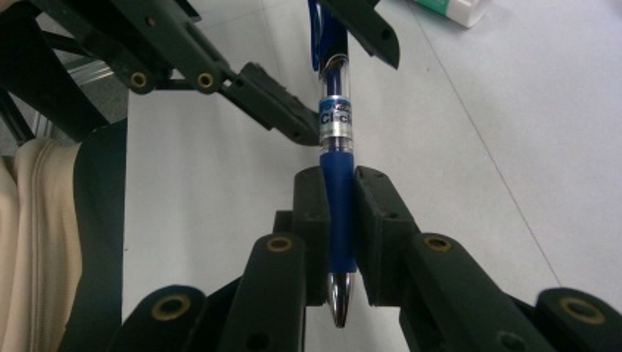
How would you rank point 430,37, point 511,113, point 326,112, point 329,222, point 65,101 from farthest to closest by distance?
point 65,101
point 430,37
point 511,113
point 326,112
point 329,222

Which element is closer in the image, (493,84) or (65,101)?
(493,84)

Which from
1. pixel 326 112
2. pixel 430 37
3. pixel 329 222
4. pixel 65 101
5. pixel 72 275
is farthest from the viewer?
pixel 65 101

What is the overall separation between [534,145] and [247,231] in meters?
0.150

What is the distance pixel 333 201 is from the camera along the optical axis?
0.089 metres

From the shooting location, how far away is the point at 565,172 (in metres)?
0.148

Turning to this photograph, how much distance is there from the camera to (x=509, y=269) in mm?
137

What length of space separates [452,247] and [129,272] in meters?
0.168

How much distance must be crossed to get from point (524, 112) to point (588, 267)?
0.255 ft

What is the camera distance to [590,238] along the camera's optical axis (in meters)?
0.136

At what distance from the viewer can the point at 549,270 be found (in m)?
0.134

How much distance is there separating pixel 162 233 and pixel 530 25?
9.43 inches

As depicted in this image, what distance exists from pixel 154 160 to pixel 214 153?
1.57 inches

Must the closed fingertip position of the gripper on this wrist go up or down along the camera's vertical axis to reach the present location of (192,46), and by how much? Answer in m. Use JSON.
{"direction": "up", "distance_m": 0.050}

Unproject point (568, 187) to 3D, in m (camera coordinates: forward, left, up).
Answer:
(0.145, -0.118, -0.005)

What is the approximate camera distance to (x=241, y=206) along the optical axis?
0.569 feet

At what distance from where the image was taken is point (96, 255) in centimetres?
28.2

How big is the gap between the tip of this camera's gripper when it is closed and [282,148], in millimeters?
77

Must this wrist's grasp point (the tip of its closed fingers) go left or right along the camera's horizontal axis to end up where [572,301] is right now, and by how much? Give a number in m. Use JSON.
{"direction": "right", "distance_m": 0.037}

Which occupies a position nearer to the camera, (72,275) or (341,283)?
(341,283)

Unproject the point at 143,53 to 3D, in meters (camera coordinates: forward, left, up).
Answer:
(0.107, 0.057, 0.041)

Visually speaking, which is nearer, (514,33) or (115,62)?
(115,62)

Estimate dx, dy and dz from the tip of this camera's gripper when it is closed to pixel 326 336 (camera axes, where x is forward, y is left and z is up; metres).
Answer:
(0.029, 0.002, -0.065)

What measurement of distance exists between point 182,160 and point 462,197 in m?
0.157

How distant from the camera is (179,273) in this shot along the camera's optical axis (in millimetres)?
165

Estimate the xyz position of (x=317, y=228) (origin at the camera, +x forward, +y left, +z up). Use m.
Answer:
(0.072, -0.002, -0.012)

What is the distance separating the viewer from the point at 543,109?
0.161 metres
